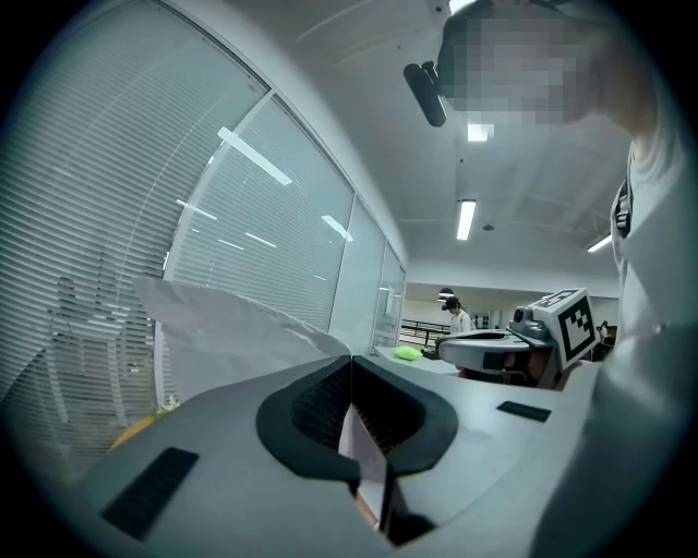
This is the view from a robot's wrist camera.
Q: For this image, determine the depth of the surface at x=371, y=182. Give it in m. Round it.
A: Around 2.2 m.
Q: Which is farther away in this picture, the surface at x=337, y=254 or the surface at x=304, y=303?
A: The surface at x=337, y=254.
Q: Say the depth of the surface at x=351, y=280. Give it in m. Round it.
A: Around 1.8 m.
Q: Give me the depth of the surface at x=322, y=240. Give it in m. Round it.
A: Around 1.3 m.
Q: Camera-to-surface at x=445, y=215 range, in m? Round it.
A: Around 3.5 m.
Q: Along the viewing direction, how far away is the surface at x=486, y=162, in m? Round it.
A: Around 1.9 m.
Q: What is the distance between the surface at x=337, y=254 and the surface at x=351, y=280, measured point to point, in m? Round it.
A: Around 0.4 m.
